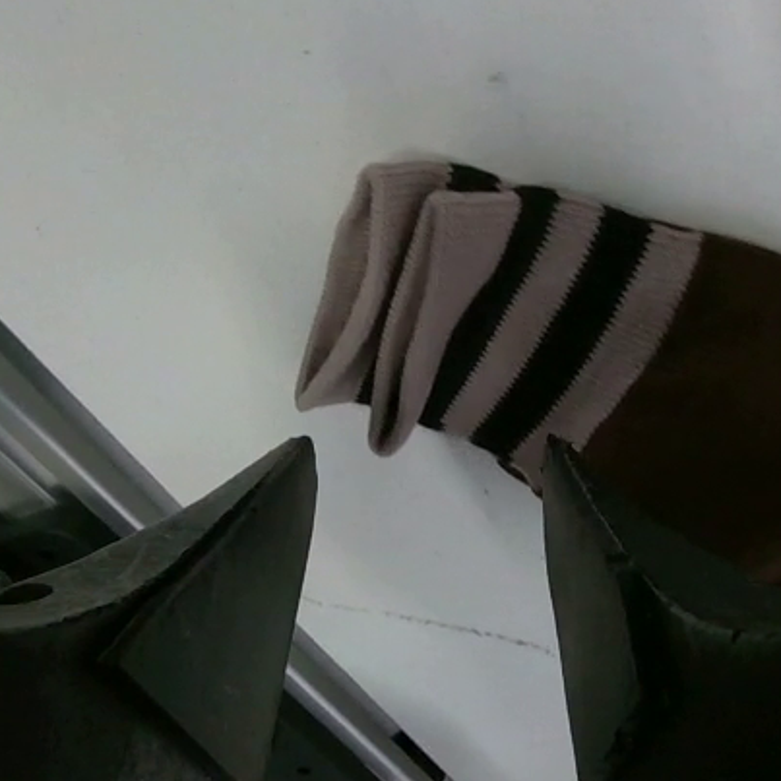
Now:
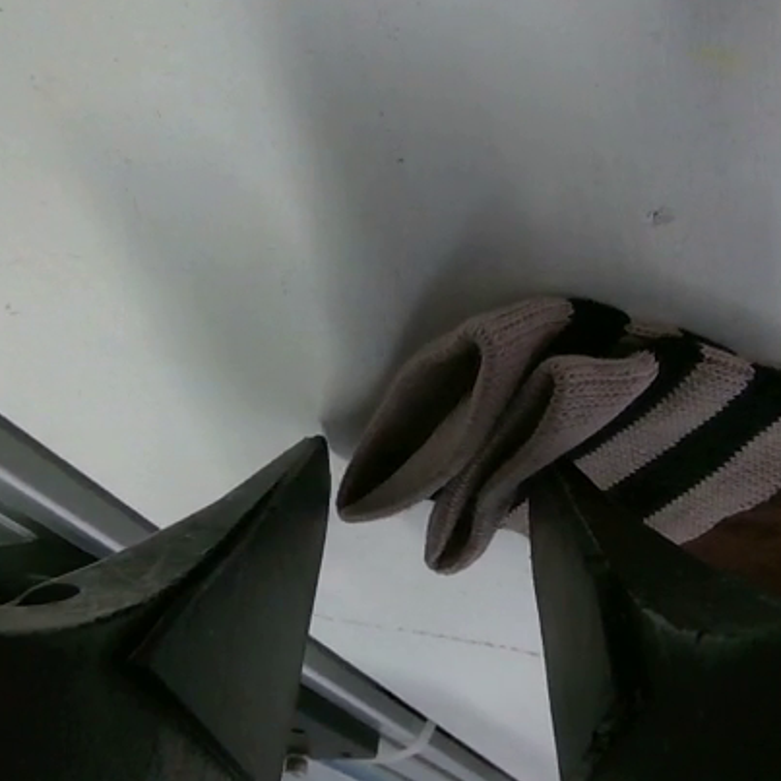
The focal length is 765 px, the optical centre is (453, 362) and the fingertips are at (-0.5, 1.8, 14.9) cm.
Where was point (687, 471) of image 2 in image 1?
[583, 334]
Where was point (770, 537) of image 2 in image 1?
[681, 412]
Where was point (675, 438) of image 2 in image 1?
[562, 294]
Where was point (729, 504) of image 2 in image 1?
[627, 367]
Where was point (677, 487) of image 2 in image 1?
[579, 354]
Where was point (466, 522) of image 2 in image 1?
[395, 392]
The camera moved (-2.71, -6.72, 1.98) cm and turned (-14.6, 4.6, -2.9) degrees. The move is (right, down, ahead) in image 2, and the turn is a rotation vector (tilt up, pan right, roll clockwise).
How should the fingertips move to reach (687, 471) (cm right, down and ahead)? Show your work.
In image 1: (583, 334)
Lens distortion: small
With the camera's turn undone = (583, 334) rotated by (14.6, -4.6, 2.9) degrees = (531, 139)
Parallax in y = 139 - 471 = -332 px
Pixels from centre = 139 - 362 = -223 px
Depth = (focal length * move down - pixels from centre * move ahead) / parallax = (765 * (-6.72) - (-223) * 1.98) / (-332) = (-5140.8 - (-441.54)) / (-332) = -4699.26 / (-332) = 14.2 cm
Right of the camera = (x - centre x) * depth / focal length = (687 - 453) * 14.2 / 765 = 4.3 cm
Down from the camera = (y - centre y) * depth / focal length = (471 - 362) * 14.2 / 765 = 2.0 cm
From the fingertips = (right, down, depth) - fingertips = (4.3, 2.0, 14.2) - (-0.5, 1.8, 14.9) = (4.8, 0.2, -0.7) cm
Would closing now pinch that exact spot? maybe
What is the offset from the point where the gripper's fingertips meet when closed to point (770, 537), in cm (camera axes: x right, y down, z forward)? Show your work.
In image 1: (681, 412)
Lens distortion: small
With the camera's turn undone = (681, 412) rotated by (14.6, -4.6, 2.9) degrees = (620, 226)
Parallax in y = 226 - 537 = -311 px
Pixels from centre = 226 - 362 = -136 px
Depth = (focal length * move down - pixels from centre * move ahead) / parallax = (765 * (-6.72) - (-136) * 1.98) / (-311) = (-5140.8 - (-269.28)) / (-311) = -4871.52 / (-311) = 15.7 cm
Right of the camera = (x - centre x) * depth / focal length = (770 - 453) * 15.7 / 765 = 6.5 cm
Down from the camera = (y - centre y) * depth / focal length = (537 - 362) * 15.7 / 765 = 3.6 cm
From the fingertips = (right, down, depth) - fingertips = (6.5, 3.6, 15.7) - (-0.5, 1.8, 14.9) = (7.0, 1.8, 0.8) cm
Would closing now pinch that exact spot? no
